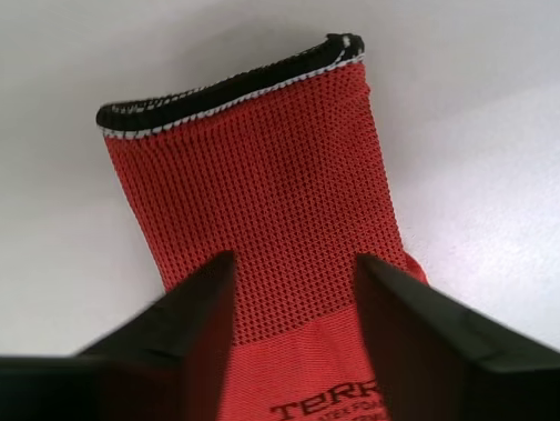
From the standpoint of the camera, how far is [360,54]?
11.9 centimetres

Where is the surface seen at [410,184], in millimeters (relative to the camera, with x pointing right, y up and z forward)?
(45, 9, 150)

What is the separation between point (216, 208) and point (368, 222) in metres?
0.045

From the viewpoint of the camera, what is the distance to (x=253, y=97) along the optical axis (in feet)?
0.379

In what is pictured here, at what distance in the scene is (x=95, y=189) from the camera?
0.481ft

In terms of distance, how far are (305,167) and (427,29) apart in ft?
0.196

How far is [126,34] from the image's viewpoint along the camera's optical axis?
13.1 centimetres

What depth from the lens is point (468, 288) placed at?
16.2 cm

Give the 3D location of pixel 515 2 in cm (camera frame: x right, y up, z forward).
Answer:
(7.2, 6.4, 13.1)

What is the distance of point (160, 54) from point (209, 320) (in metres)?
0.096

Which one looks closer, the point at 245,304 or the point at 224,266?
the point at 224,266

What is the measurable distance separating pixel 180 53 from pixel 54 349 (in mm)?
123

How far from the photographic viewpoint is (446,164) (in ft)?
0.484

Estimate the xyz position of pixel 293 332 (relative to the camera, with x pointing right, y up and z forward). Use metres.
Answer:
(0.004, -0.038, 0.134)

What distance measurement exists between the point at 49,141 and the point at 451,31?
0.447 ft

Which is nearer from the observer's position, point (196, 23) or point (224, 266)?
point (224, 266)

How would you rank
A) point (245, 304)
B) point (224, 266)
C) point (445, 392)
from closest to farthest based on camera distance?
point (445, 392) < point (224, 266) < point (245, 304)

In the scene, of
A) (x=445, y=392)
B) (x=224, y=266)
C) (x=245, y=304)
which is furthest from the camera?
(x=245, y=304)

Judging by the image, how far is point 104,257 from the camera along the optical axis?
15.4 centimetres

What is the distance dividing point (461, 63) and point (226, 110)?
0.256 ft

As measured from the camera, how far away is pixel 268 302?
0.131 meters

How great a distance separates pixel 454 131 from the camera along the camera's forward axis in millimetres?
144
